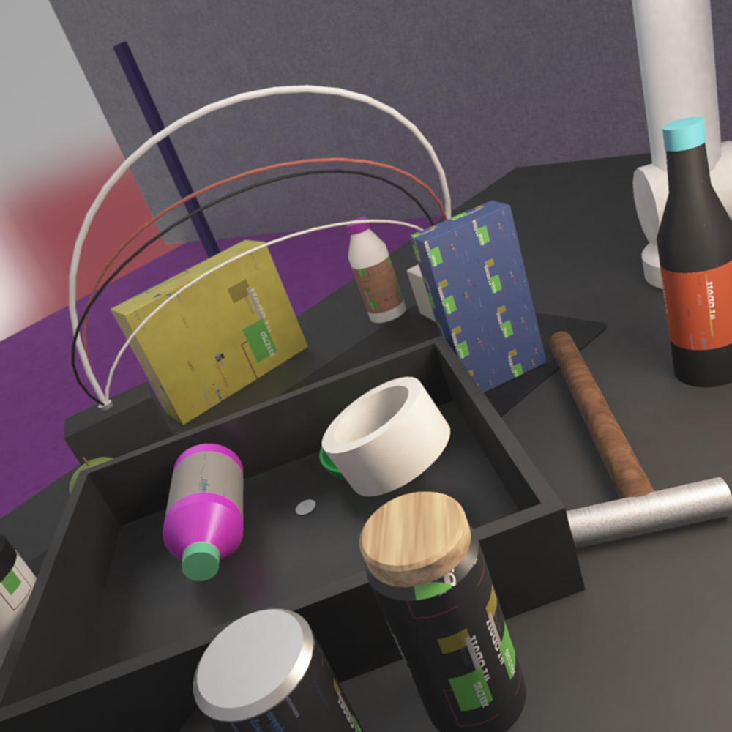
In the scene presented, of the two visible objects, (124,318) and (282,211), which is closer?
(124,318)

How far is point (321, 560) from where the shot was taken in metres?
0.571

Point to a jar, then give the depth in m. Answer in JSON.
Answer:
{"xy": [443, 613], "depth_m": 0.343}

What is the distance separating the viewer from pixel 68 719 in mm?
436

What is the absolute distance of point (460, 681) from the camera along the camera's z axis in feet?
1.201

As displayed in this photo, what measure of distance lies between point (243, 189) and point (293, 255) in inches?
133.31

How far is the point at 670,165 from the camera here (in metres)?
0.542

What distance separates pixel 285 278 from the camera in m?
3.718

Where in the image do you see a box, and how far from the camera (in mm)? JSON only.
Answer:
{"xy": [481, 293], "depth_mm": 677}

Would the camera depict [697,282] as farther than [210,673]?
Yes

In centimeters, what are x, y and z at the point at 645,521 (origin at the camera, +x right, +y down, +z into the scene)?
(19.6, 10.9, 47.5)

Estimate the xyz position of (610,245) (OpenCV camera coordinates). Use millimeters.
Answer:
(343, -169, 950)

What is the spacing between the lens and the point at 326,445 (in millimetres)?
573

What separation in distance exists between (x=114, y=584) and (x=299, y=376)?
0.363 meters

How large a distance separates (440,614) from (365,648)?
13.2 cm

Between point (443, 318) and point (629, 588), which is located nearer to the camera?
point (629, 588)

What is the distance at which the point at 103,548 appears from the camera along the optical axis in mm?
661

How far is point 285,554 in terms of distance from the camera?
0.592m

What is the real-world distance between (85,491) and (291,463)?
206 mm
